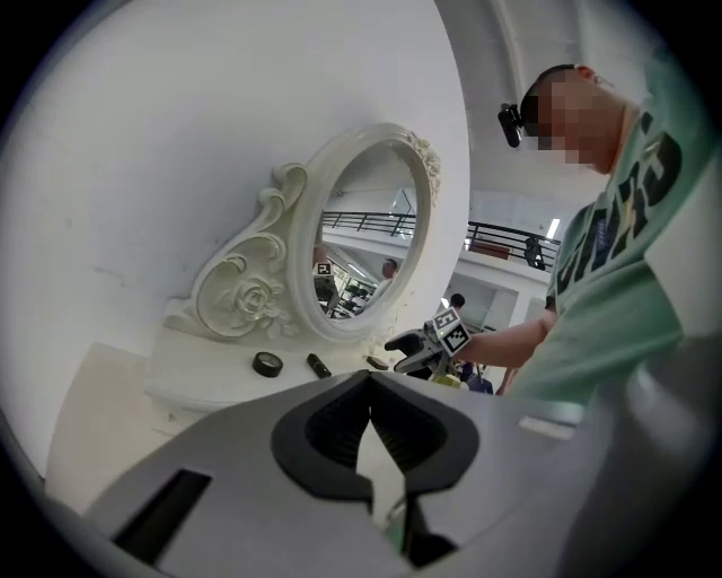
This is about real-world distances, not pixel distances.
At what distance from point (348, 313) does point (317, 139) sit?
453 millimetres

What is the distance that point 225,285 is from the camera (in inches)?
8.48

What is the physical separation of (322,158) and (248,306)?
289 millimetres

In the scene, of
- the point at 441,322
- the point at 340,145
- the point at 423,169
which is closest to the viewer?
the point at 340,145

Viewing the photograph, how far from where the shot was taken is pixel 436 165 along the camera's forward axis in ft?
1.658

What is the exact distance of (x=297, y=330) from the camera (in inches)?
13.94

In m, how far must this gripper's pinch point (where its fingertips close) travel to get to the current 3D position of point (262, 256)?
0.250

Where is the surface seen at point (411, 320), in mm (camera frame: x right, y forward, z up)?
(248, 852, -161)

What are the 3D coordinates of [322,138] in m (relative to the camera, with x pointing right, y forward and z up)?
(-0.081, 0.270, 0.300)

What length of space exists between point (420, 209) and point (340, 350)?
606 mm

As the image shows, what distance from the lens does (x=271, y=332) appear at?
1.010 feet

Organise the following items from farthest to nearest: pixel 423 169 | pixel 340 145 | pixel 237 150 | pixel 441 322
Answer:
pixel 423 169 > pixel 441 322 > pixel 340 145 > pixel 237 150

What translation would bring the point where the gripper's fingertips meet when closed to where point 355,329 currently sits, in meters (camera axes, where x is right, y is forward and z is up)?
(-0.029, 0.388, -0.066)

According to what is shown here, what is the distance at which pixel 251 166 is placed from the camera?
0.705ft

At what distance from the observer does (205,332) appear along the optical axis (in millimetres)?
209

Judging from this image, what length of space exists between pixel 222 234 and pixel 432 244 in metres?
0.761

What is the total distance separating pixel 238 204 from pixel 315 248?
157 millimetres

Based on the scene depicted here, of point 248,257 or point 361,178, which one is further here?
point 361,178

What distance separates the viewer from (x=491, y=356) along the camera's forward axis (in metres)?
0.319

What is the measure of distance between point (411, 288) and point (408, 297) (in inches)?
1.69

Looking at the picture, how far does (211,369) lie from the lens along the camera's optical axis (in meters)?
0.172

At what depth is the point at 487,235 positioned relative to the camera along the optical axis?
3.172 meters

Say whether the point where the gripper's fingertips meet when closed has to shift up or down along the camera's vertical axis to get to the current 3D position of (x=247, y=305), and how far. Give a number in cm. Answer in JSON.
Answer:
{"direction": "up", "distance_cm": 2.7}

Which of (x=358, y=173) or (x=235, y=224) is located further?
(x=358, y=173)

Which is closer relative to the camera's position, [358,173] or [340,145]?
[340,145]

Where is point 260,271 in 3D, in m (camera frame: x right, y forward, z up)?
(-0.173, 0.261, 0.029)

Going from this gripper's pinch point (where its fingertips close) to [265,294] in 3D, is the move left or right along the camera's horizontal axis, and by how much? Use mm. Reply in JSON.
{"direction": "left", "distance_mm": 173}
